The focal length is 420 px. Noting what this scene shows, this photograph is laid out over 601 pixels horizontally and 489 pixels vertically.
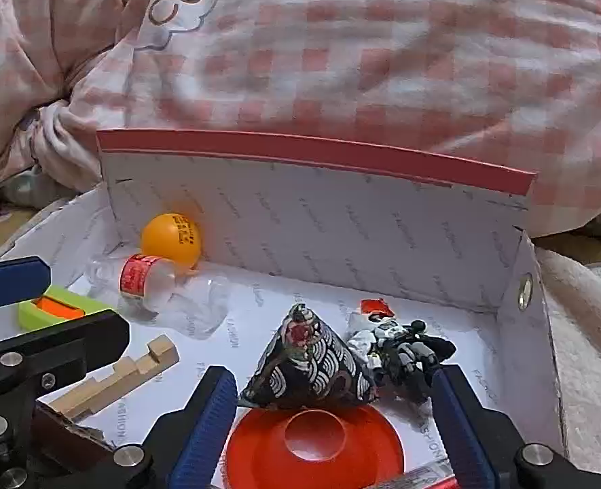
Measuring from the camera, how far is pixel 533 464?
0.065m

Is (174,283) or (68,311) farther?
(174,283)

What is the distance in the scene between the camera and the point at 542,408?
12.3 centimetres

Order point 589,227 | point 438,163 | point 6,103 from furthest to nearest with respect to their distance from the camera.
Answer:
1. point 6,103
2. point 589,227
3. point 438,163

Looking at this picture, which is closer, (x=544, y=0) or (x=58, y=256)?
(x=544, y=0)

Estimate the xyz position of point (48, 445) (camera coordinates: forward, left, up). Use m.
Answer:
(0.132, 0.104, -0.078)

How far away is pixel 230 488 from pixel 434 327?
5.47 inches

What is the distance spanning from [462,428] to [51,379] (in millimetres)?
112

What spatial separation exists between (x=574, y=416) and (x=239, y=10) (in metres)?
0.326

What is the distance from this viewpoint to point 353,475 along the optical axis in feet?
0.431

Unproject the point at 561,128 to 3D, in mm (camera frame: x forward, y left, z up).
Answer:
(209, -154, 72)

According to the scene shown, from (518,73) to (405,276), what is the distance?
0.460 ft

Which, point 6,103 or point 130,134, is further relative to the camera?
point 6,103

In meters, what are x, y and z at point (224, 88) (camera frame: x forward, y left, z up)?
(0.264, 0.052, 0.104)

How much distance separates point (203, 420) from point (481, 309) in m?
0.185

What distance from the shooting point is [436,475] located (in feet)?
0.421

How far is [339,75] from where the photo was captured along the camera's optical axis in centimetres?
23.4

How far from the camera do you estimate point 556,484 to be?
58 millimetres

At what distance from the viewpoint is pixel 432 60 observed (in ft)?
0.718

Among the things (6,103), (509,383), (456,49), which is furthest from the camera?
(6,103)

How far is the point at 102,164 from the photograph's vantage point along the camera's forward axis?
26.9cm

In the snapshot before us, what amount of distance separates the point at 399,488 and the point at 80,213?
10.06 inches

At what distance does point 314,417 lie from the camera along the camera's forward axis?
0.147m
